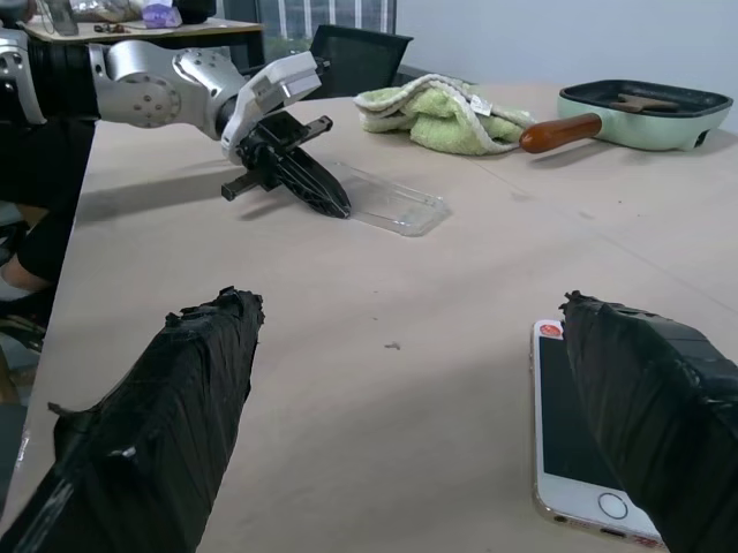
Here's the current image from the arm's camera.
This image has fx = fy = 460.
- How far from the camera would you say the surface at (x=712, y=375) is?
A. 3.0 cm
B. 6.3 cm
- B.
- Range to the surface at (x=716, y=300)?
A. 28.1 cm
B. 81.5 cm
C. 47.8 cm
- A.
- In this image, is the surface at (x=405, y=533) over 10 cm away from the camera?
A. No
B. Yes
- B.
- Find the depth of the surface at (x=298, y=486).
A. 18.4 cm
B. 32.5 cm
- A.
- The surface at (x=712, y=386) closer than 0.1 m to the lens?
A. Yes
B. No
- A.
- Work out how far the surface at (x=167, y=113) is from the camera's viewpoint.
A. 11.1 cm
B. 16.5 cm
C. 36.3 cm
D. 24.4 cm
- C.
